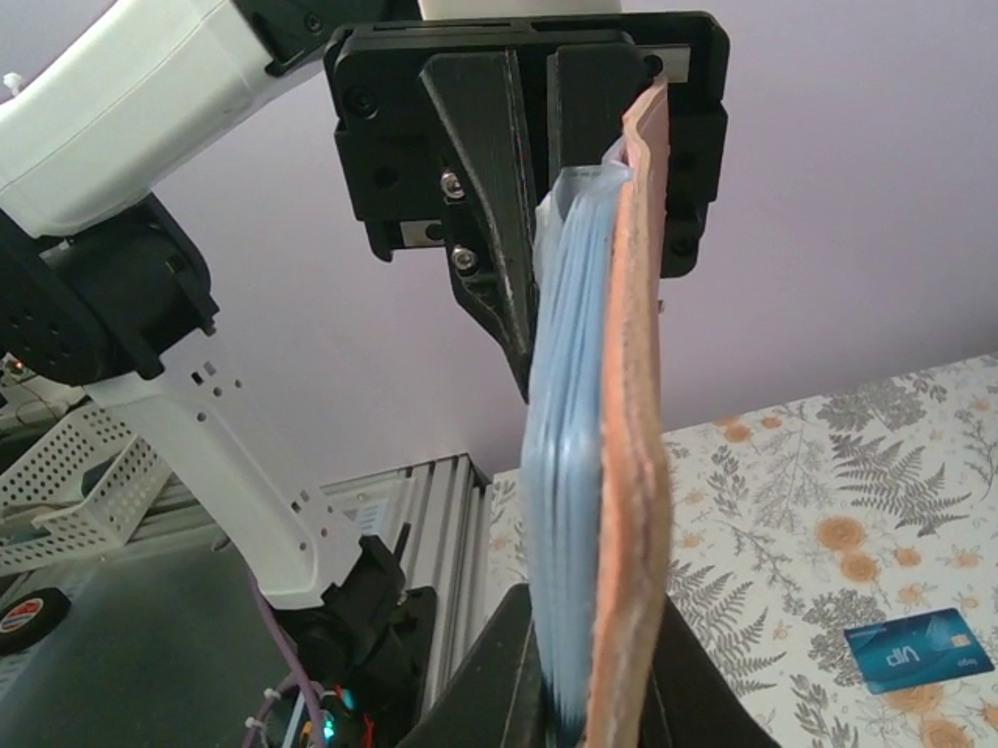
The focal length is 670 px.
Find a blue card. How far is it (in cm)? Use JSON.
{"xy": [916, 650], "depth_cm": 47.8}
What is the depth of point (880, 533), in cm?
57.3
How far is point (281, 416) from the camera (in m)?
0.786
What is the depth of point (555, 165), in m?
0.134
